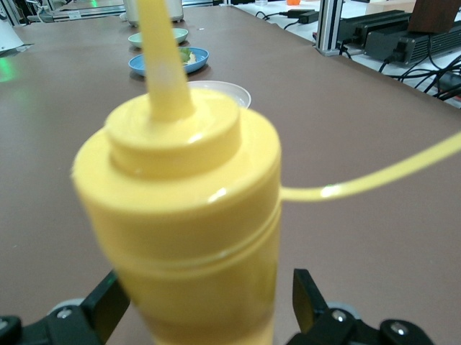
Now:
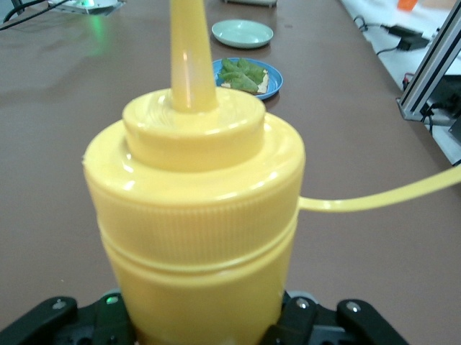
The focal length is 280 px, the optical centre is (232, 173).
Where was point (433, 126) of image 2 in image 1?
[351, 56]
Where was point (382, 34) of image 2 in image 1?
[282, 18]
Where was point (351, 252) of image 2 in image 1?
[323, 139]
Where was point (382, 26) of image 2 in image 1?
[280, 13]
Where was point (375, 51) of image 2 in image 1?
[282, 27]
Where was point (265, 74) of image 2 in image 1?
[190, 54]
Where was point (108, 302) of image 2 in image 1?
on the gripper
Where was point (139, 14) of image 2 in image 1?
[50, 49]
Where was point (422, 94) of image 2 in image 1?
[330, 35]
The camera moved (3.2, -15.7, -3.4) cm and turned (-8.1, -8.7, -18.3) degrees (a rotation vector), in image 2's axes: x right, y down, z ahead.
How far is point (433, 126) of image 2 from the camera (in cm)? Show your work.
Same point in image 1: (351, 56)
Lens distortion: small
Corrected for the turn = (351, 56) rotated by (8.1, 8.7, 18.3) degrees = (459, 52)
Shift in y = 52 - 126 = -74 px
Pixels from centre = 52 - 173 = -121 px
Depth = (focal length · move down - pixels from centre · move ahead) / shift = (280 · (-15.7) - (-121) · (-3.4)) / (-74) = (-4396 - 411.4) / (-74) = -4807.4 / (-74) = 65.0 cm
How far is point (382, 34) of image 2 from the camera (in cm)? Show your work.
Same point in image 1: (282, 18)
Lens distortion: small
Corrected for the turn = (282, 18) rotated by (8.1, 8.7, 18.3) degrees = (395, -13)
Shift in y = -13 - 34 = -47 px
Pixels from centre = -13 - 173 = -186 px
Depth = (focal length · move down - pixels from centre · move ahead) / shift = (280 · (-15.7) - (-186) · (-3.4)) / (-47) = (-4396 - 632.4) / (-47) = -5028.4 / (-47) = 107.0 cm
